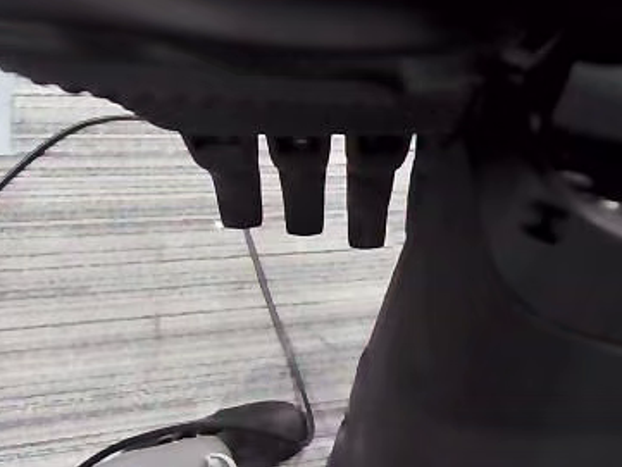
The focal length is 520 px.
Operator: How far into the scene is pixel (x=615, y=374), counting from the camera? Measure in metres. Digits only.
Robot: 0.06
Operator: Need to know the nearer one: pixel (x=24, y=466) or pixel (x=517, y=352).
Robot: pixel (x=517, y=352)
Operator: How much distance separates the camera from pixel (x=483, y=255)? Measure in metres. Digits only.
Robot: 0.06
Operator: Depth-wise, pixel (x=197, y=343) or pixel (x=441, y=236): which comes first?
Robot: pixel (x=441, y=236)
Operator: Looking at this photo, what's the depth of pixel (x=226, y=131)? Measure in metres. Digits only.
Robot: 0.08
